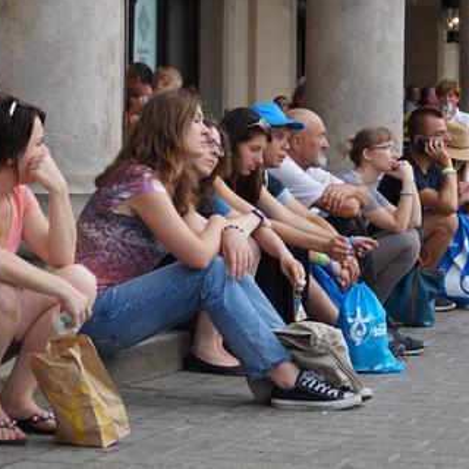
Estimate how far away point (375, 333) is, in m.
7.86
